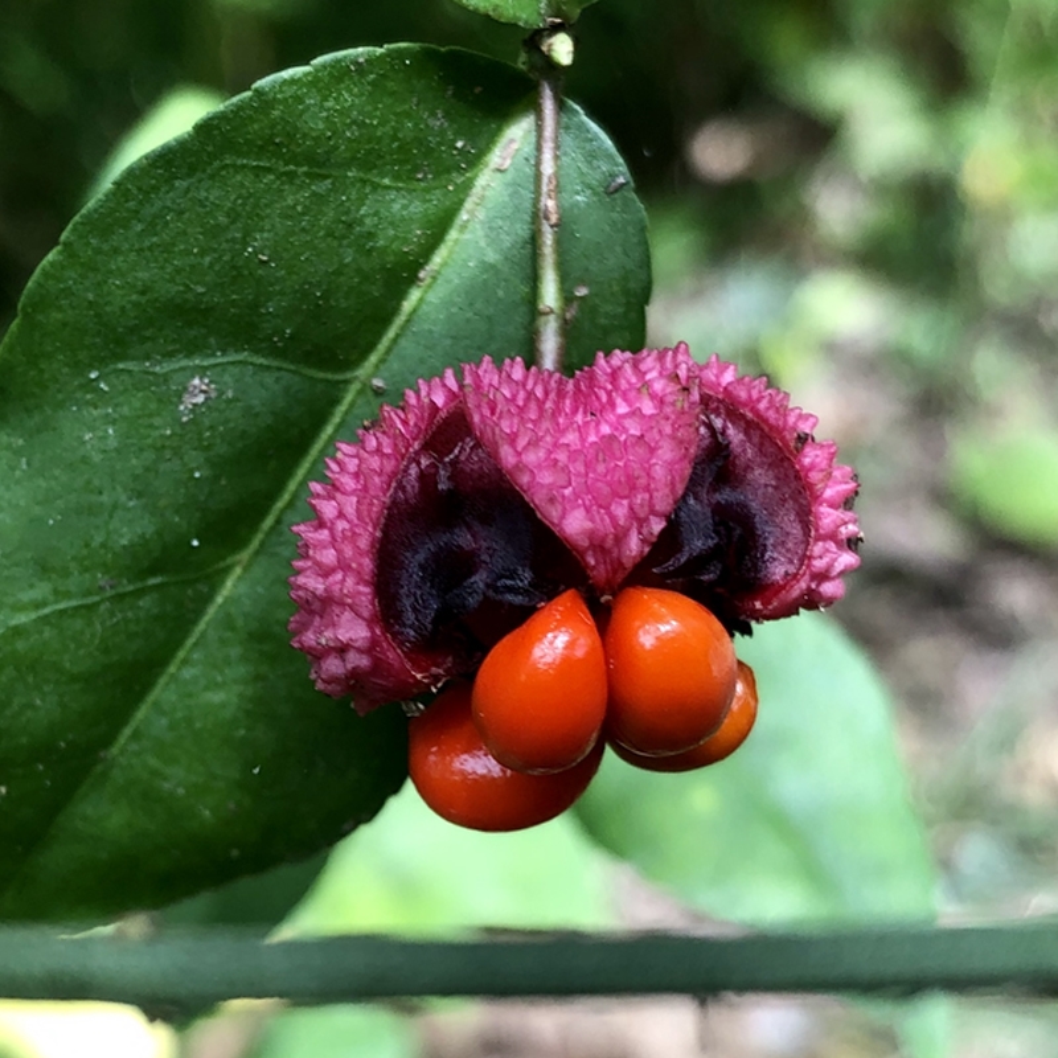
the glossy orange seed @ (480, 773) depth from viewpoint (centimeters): 6.3
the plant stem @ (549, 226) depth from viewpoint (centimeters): 7.0
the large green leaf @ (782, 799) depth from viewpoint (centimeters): 9.4
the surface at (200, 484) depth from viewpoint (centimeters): 6.9
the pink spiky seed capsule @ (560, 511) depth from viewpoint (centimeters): 6.1
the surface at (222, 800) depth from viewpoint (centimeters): 7.0
